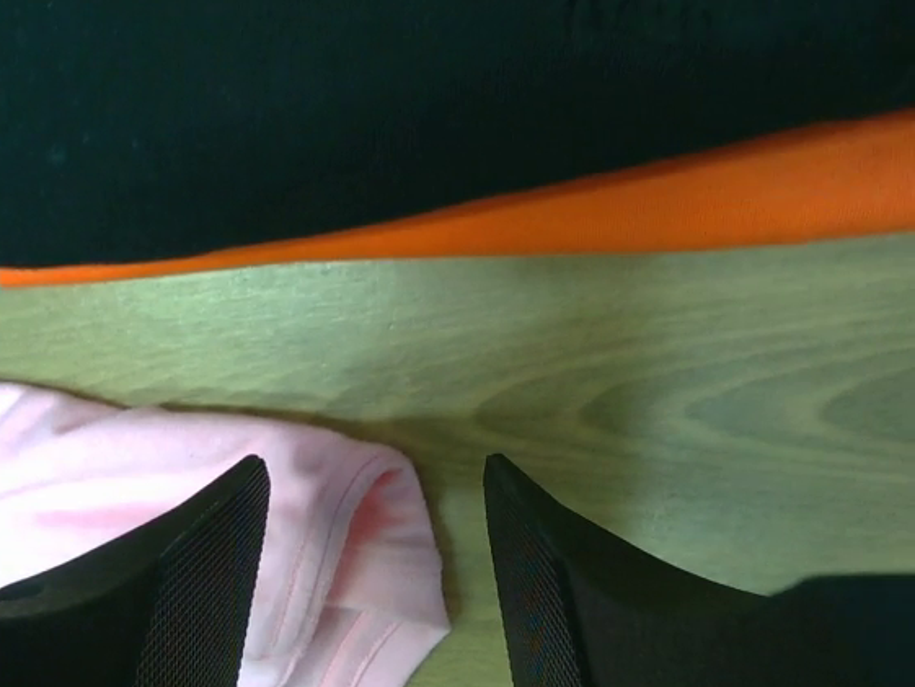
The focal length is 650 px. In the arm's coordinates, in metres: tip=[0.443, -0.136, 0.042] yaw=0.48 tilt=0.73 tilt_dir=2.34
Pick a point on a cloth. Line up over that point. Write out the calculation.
Cloth: pixel (4, 480)
Where the gripper would land: (390, 451)
Gap right in the image ≈ -0.134 m
Gap up in the image ≈ -0.021 m
Image right, in the arm's axes = (cos(yaw), sin(yaw)) = (cos(0.48), sin(0.48)) = (0.887, 0.462)
Image up, in the arm's axes = (-sin(yaw), cos(yaw)) = (-0.462, 0.887)
Move = gap right · image right + gap up · image up = -0.134 · (0.887, 0.462) + (-0.021) · (-0.462, 0.887) = (-0.109, -0.081) m
Goal = tip + move = (0.443, -0.136) + (-0.109, -0.081) = (0.334, -0.217) m
Length of the move = √((-0.109)² + (-0.081)²) = 0.136 m
Lined up before the move (within 0.02 m)? 0.136 ≥ 0.02, so no
